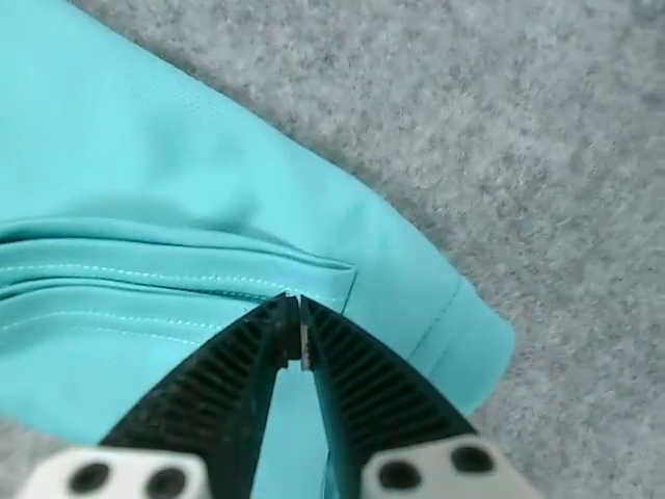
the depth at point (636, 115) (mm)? 155 millimetres
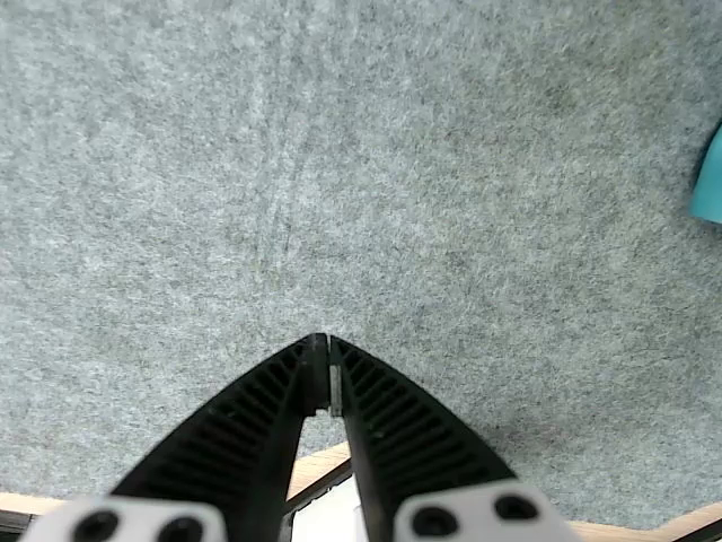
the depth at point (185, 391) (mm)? 247 millimetres
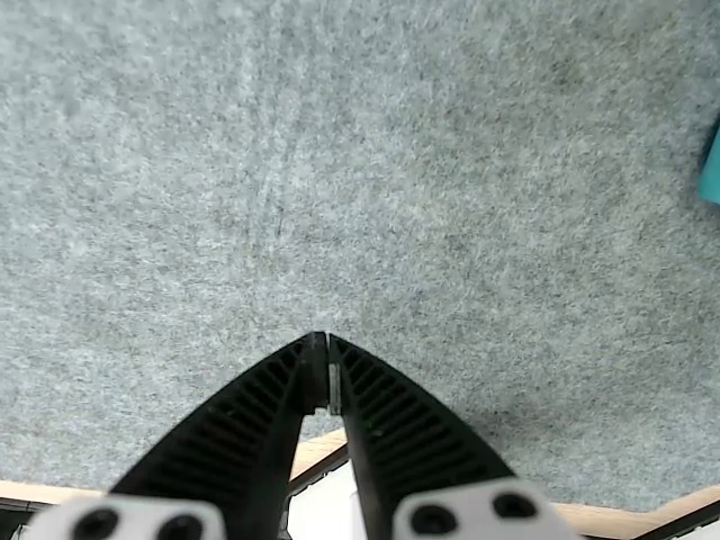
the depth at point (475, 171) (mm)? 189 millimetres
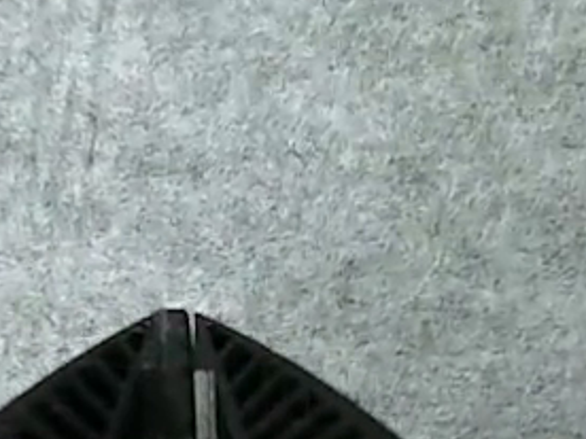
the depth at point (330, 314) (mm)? 234 millimetres
